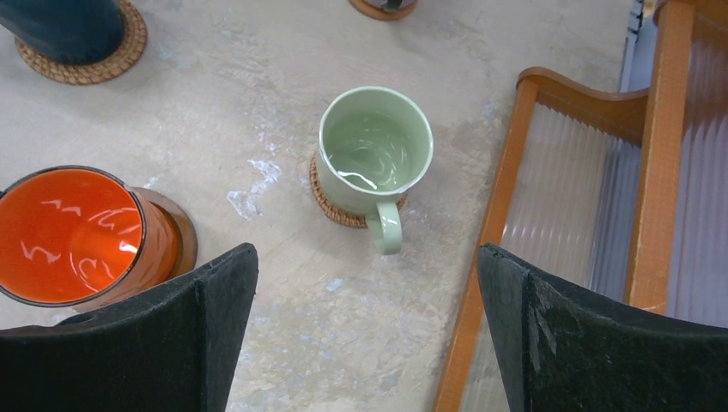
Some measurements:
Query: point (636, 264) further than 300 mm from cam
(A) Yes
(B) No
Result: B
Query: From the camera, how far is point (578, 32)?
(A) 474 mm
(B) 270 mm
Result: A
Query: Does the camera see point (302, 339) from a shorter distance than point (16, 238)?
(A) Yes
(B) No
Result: B
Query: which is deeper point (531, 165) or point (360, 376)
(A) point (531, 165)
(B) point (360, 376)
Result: A
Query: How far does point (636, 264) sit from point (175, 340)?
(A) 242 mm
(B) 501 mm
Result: A
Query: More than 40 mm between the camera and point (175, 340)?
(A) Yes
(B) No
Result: A
